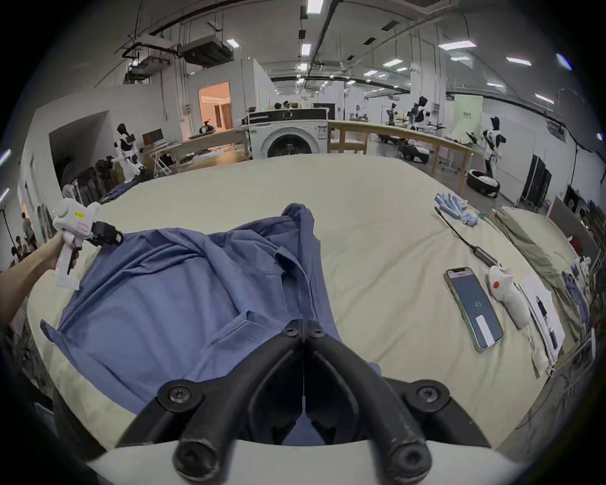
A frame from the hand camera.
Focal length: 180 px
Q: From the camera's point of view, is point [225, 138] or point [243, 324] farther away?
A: point [225, 138]
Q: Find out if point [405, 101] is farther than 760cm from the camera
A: no
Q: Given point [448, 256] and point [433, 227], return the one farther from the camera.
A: point [433, 227]
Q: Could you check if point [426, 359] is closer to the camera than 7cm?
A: no
